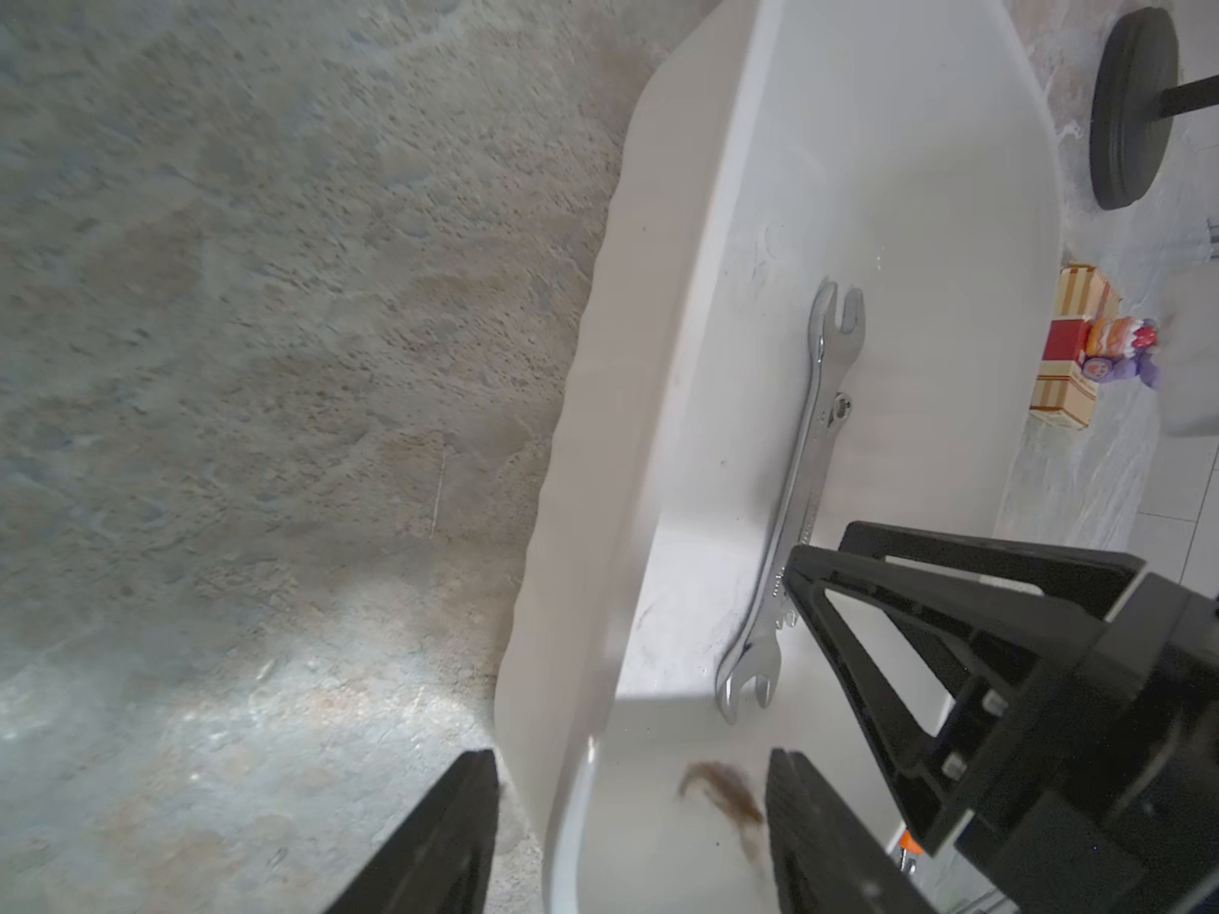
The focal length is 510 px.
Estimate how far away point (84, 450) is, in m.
0.096
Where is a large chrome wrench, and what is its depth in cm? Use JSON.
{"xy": [836, 334], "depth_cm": 19.6}
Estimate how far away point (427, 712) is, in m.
0.141
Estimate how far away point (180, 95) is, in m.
0.095
